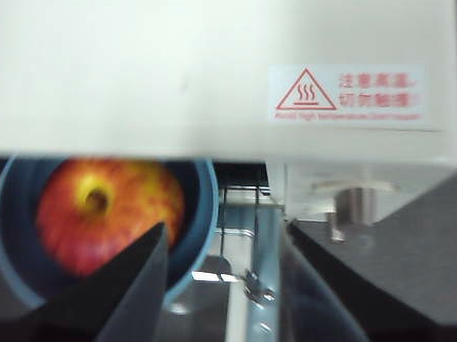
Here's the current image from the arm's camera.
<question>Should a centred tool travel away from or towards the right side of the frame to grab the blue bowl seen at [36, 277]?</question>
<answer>Away from.</answer>
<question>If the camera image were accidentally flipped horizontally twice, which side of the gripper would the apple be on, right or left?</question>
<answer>Left.</answer>
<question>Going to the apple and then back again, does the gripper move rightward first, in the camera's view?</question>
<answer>No.</answer>
